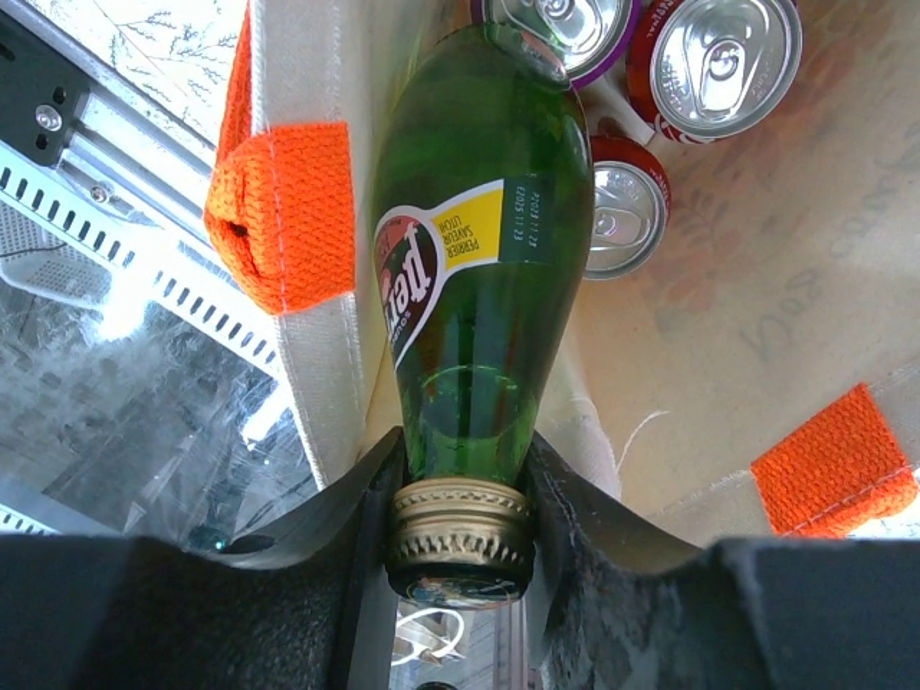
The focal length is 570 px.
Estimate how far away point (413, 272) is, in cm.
12.8
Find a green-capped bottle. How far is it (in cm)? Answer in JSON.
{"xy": [483, 193], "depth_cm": 12.7}
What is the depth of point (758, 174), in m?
0.239
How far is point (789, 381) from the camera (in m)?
0.180
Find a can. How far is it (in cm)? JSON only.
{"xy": [710, 63], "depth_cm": 20.9}
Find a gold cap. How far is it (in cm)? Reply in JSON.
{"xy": [462, 542], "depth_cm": 9.6}
